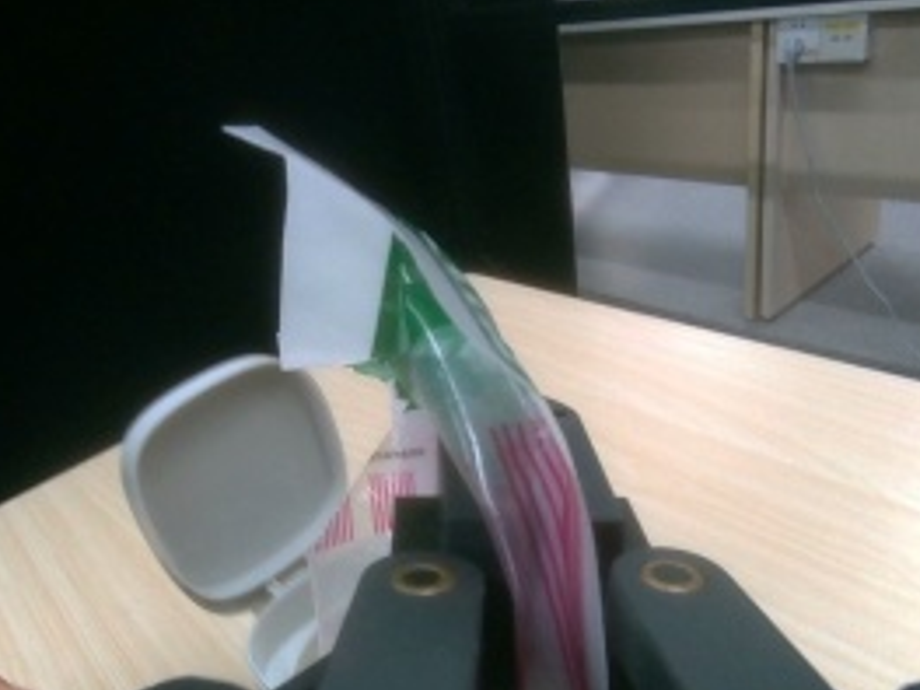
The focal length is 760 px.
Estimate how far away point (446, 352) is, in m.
0.094
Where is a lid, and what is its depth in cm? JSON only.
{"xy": [232, 450], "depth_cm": 25.1}
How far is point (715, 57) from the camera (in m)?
1.556
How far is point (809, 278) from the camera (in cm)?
182.9
